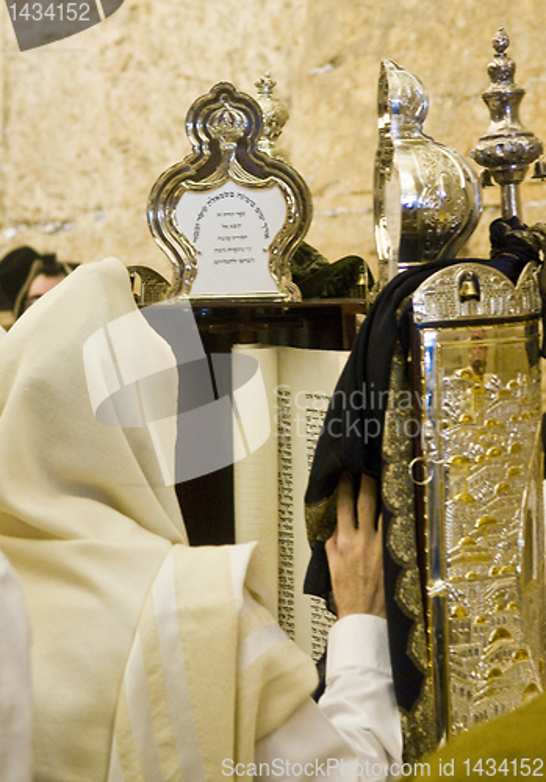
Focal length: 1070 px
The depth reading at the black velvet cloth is 1.39 m.
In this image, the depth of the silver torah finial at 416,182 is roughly 1.45 m.
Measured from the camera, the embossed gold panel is 1.42 m away.
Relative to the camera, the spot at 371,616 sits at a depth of 1.40 m.
